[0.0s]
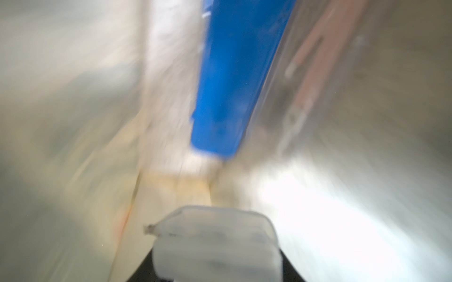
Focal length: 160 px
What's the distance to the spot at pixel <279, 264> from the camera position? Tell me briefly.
The spot at pixel <279, 264> sits 61 mm from the camera.
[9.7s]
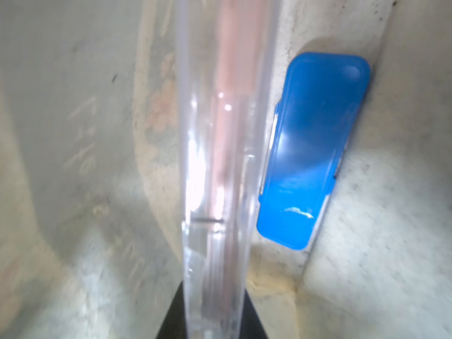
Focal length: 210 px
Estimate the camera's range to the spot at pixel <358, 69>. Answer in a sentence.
The depth at the spot at pixel <358, 69> is 136 mm.
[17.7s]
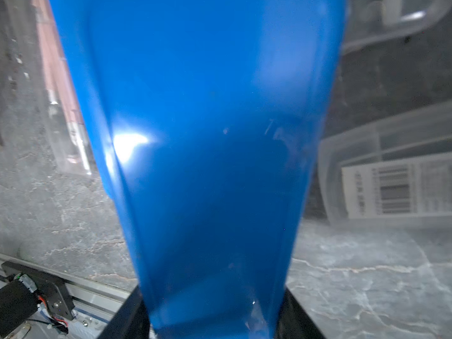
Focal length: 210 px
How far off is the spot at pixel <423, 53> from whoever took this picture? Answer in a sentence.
Relative to the camera, the spot at pixel <423, 53> sits at a depth of 87 mm.
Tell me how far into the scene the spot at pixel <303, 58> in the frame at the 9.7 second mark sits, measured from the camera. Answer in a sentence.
The spot at pixel <303, 58> in the frame at the 9.7 second mark is at a depth of 143 mm.
